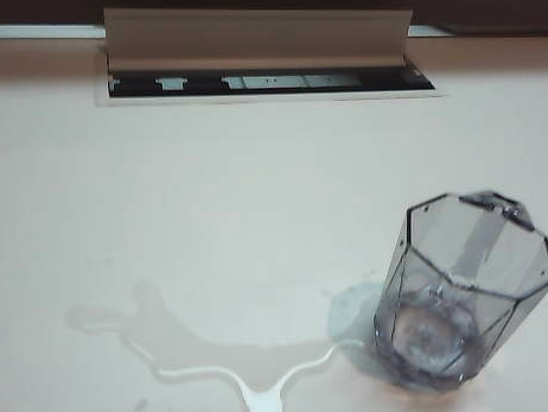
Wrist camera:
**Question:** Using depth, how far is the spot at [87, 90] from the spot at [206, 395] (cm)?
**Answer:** 37.4

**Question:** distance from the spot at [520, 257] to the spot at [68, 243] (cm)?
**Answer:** 30.5

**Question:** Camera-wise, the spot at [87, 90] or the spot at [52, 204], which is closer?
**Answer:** spot at [52, 204]

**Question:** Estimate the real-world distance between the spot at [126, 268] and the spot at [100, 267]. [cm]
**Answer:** 1.8

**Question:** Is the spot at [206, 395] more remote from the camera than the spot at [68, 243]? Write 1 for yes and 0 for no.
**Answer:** 0

